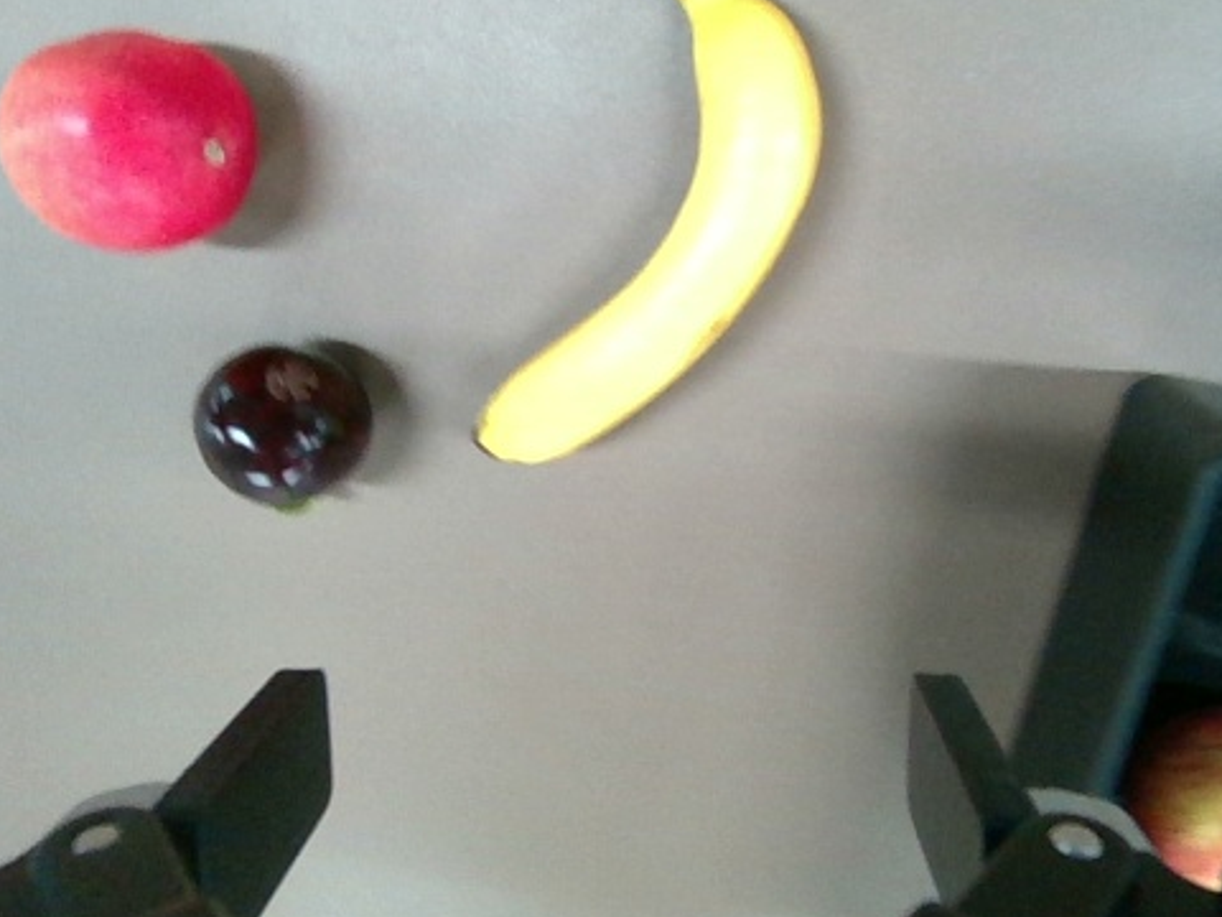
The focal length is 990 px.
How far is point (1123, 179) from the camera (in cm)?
32.6
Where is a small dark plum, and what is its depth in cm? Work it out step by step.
Position in the image: (278, 419)
Opposite edges: (222, 482), (339, 365)
Apparent size = sqrt((339 - 222)**2 + (482 - 365)**2) = 165 px
True size ~ 5.8 cm
Depth = focal length * true size / apparent size = 990 * 5.8 / 165 = 34.8 cm
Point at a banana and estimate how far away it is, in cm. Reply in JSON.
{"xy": [630, 352], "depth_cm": 33.1}
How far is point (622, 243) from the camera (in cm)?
36.1
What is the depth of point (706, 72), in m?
0.313
